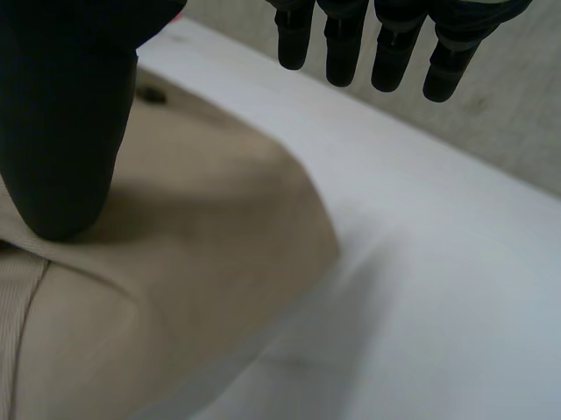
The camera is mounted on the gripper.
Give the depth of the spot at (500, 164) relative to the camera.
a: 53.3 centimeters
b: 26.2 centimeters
a
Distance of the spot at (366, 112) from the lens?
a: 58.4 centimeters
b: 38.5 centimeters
a
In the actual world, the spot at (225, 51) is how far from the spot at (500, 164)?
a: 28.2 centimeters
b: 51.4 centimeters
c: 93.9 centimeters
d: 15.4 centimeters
b
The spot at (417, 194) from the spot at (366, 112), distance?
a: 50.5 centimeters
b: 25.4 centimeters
b
